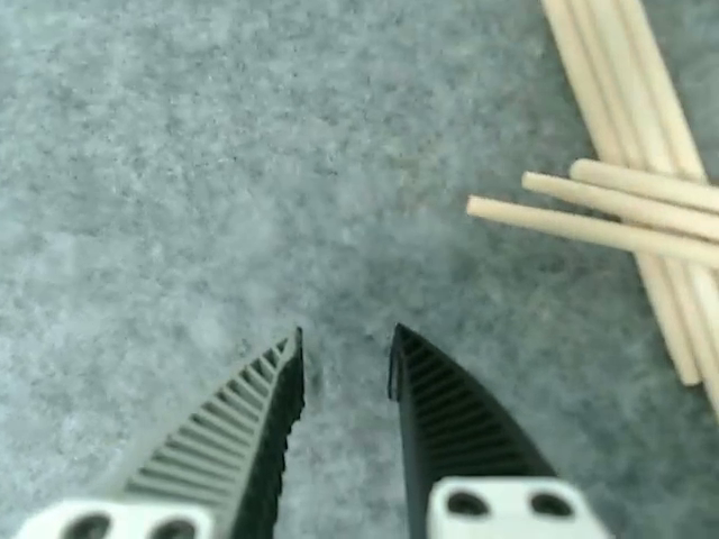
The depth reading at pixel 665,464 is 135 millimetres.
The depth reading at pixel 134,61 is 147 millimetres.
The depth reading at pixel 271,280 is 144 millimetres.
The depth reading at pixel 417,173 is 140 millimetres.
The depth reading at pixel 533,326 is 138 millimetres.
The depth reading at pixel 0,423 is 151 millimetres.
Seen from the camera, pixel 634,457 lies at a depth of 136 millimetres.
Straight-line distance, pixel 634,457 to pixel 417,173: 96 millimetres.
